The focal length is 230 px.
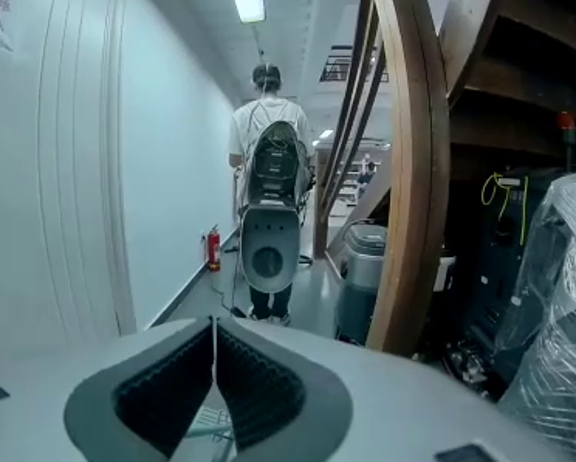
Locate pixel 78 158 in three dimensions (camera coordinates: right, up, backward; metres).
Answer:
(-0.914, 0.311, -0.726)

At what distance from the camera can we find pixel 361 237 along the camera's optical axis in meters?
1.49

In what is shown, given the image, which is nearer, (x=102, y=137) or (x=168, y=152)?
(x=102, y=137)

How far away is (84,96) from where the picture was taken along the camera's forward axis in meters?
0.69

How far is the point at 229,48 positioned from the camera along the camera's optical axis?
104.97 inches

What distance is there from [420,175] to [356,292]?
2.735 ft

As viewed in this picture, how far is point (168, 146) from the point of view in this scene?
1614 millimetres

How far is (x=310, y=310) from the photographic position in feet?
7.10

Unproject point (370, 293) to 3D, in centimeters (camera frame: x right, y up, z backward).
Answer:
(49.7, -36.9, -142.7)

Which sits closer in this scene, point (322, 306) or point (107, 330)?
point (107, 330)

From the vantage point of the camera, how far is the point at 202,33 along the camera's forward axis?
208.3 centimetres

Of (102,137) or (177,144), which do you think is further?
(177,144)

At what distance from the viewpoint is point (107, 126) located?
876 mm

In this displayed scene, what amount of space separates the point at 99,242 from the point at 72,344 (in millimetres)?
537

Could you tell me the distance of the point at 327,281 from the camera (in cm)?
279.6

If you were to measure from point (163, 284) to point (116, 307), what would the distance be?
24.26 inches

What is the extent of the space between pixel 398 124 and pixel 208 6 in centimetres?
241.6

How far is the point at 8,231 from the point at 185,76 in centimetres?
206.2

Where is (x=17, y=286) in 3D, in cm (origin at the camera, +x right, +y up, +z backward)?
(-93.2, -24.6, -47.6)

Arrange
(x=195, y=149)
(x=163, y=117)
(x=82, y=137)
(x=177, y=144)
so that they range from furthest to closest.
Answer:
(x=195, y=149) → (x=177, y=144) → (x=163, y=117) → (x=82, y=137)

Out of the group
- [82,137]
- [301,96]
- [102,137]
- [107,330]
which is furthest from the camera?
[301,96]

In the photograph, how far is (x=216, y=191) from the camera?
304.9cm

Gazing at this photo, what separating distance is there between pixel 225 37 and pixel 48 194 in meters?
3.01
